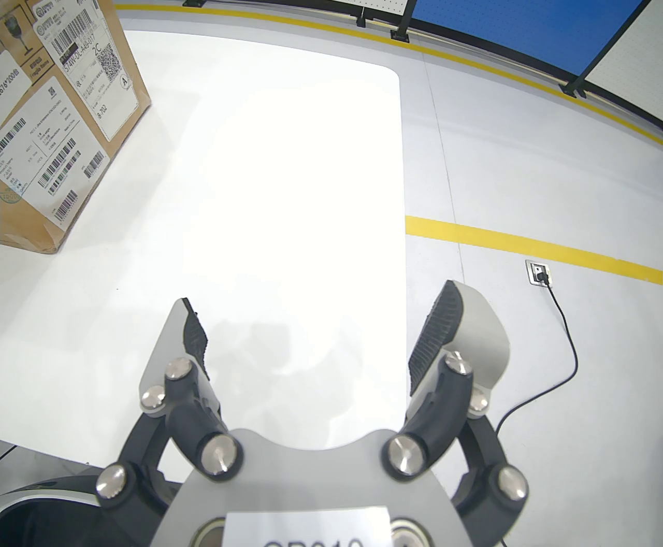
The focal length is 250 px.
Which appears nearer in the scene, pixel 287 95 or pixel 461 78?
pixel 287 95

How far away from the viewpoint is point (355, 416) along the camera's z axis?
0.666 ft

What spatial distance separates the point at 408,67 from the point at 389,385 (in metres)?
2.082

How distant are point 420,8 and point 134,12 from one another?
201.5 cm

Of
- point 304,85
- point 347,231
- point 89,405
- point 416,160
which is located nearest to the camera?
point 89,405

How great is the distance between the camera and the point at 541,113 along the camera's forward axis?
5.256 feet

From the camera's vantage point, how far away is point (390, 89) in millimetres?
396

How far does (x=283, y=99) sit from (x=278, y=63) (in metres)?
0.091

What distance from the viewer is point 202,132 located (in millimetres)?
309

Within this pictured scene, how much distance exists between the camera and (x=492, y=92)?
5.300 feet

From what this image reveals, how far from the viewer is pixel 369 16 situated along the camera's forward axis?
169.5 cm

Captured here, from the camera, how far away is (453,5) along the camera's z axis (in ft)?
5.055

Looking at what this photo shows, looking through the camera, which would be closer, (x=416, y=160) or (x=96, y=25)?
(x=96, y=25)

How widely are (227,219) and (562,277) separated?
1.399 metres

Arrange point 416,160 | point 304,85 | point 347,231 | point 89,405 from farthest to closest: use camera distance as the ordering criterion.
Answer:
point 416,160
point 304,85
point 347,231
point 89,405

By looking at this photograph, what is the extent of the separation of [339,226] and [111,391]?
0.812 ft

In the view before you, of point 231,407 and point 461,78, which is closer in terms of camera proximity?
point 231,407

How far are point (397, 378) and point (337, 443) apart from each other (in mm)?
71

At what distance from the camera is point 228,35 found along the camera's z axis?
1.524m

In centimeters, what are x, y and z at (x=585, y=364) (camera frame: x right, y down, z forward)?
(100.3, 36.3, 86.7)

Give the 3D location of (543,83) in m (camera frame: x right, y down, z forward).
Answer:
(1.769, -1.483, 1.787)

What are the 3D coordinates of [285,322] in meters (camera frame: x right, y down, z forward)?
(-0.034, 0.049, 0.228)

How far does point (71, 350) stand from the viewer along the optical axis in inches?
7.71
